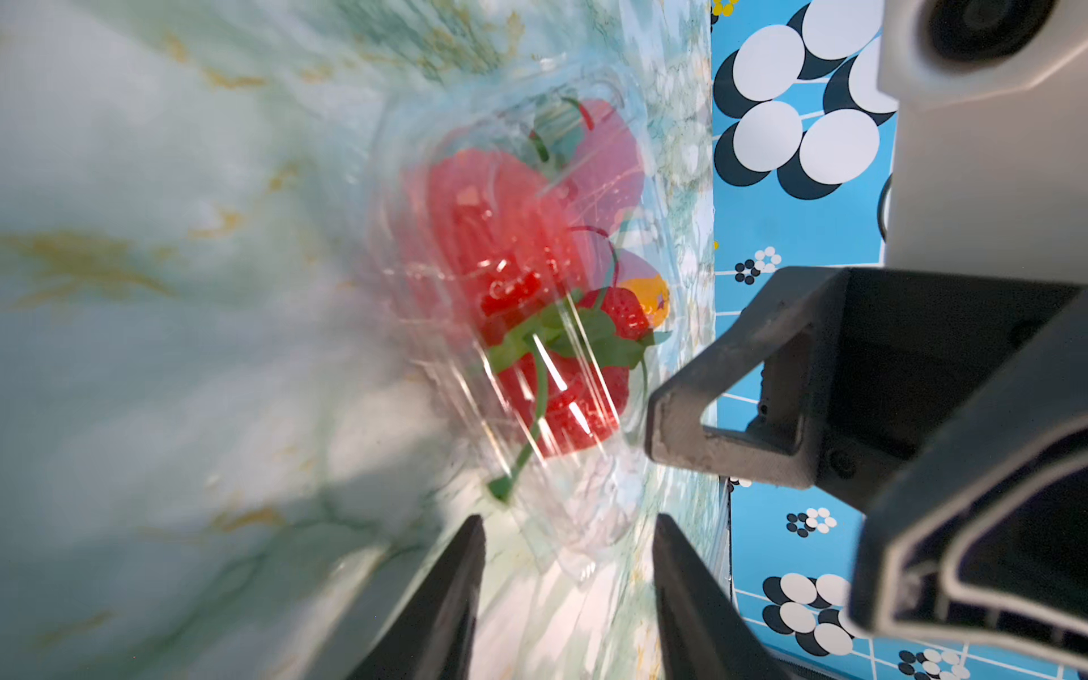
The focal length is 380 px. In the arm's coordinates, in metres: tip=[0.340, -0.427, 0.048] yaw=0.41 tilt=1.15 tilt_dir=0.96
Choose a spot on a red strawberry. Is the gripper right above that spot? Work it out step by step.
Red strawberry: at (587, 402)
Going straight down, the gripper lands at: (562, 535)
Error right in the picture ≈ 0.006 m
Error up in the picture ≈ 0.030 m
Picture right, in the arm's axes = (cos(yaw), sin(yaw)) = (cos(0.41), sin(0.41)) = (0.917, 0.399)
Picture up, in the arm's axes = (-sin(yaw), cos(yaw)) = (-0.399, 0.917)
Move = error right × picture right + error up × picture up = 0.006 × (0.917, 0.399) + 0.030 × (-0.399, 0.917) = (-0.006, 0.030) m
New position = tip + move = (0.340, -0.427) + (-0.006, 0.030) = (0.334, -0.397) m
Distance to move = √((-0.006)² + 0.030²) = 0.031 m
Lined up (within 0.02 m)? 0.031 ≥ 0.02, so no
